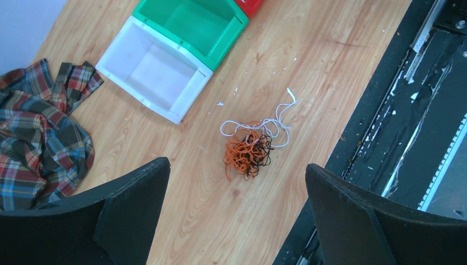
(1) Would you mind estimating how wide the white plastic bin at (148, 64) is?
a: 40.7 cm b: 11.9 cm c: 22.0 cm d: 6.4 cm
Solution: b
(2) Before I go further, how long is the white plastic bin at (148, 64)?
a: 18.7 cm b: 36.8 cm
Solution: a
